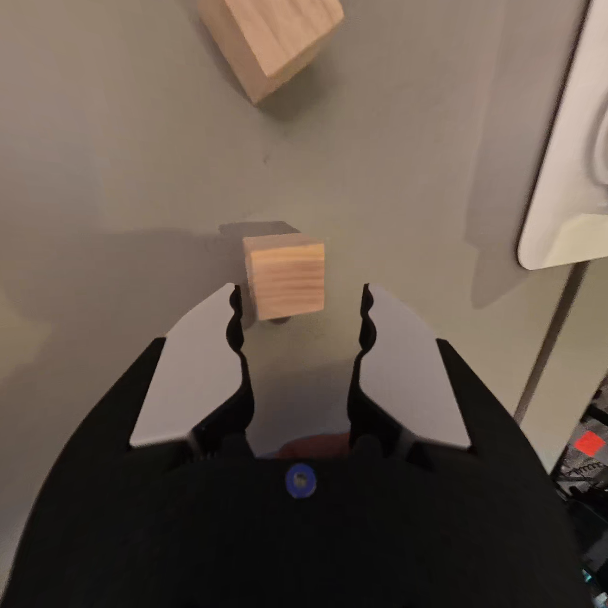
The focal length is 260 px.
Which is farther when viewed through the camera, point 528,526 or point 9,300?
point 9,300

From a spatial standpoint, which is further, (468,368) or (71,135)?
(71,135)

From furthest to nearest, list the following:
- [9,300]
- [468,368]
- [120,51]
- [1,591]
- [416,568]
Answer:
[1,591] > [9,300] > [120,51] > [468,368] > [416,568]

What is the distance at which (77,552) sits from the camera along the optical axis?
43mm

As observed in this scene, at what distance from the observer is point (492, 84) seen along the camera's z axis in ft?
0.55

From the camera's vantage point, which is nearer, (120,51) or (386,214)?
(120,51)

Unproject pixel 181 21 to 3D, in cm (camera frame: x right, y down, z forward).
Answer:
(-5.5, -12.6, 11.3)

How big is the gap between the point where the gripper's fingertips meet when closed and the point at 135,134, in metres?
0.11

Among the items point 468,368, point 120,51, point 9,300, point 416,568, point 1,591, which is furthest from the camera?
point 1,591

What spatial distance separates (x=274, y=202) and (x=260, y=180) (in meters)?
0.01

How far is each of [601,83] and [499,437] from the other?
287 millimetres

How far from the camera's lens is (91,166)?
0.12 metres

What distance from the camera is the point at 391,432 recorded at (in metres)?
0.06

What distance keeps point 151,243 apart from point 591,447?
183.8 centimetres

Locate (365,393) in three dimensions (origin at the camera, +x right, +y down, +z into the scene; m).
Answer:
(0.017, 0.025, 0.070)

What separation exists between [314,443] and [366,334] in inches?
7.93

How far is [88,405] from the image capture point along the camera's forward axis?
0.548ft

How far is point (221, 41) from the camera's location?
0.11m

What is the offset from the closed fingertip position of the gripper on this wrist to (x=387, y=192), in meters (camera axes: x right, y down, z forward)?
(0.057, -0.067, 0.030)

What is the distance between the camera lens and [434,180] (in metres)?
0.18

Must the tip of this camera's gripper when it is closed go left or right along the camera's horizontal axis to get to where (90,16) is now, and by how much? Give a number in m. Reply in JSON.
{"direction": "left", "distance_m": 0.087}

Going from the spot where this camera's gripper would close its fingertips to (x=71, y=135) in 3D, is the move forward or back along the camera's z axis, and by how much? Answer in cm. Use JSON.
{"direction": "back", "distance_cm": 2.7}

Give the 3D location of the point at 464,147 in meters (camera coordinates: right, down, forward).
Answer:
(0.112, -0.110, 0.178)

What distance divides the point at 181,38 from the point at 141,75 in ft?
0.08

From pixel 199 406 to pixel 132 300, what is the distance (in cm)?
11.6

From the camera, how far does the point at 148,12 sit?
4.31 inches

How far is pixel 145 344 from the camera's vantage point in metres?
0.16
